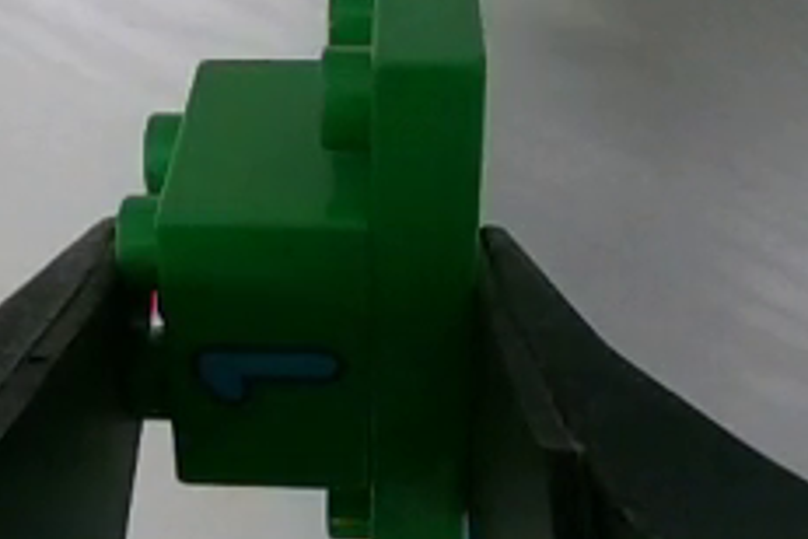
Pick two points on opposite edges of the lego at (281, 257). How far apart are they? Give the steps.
Physical span ≈ 3.5 cm
Edge pixels: (116, 251), (476, 266)
Span in the image = √((476 − 116)² + (266 − 251)²) = 360 px
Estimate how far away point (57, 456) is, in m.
0.101
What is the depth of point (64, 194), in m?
0.220
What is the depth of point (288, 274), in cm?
12.3
